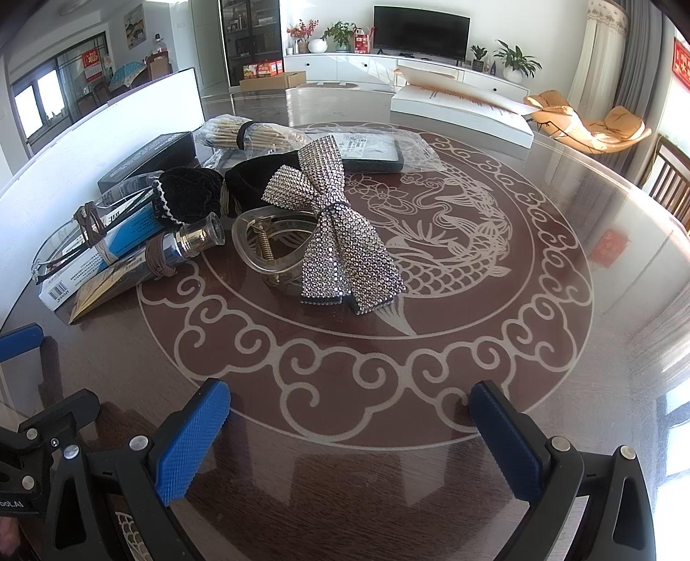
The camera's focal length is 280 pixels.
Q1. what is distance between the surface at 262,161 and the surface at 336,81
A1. 3008 millimetres

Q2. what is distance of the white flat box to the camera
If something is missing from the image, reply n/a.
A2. 319 millimetres

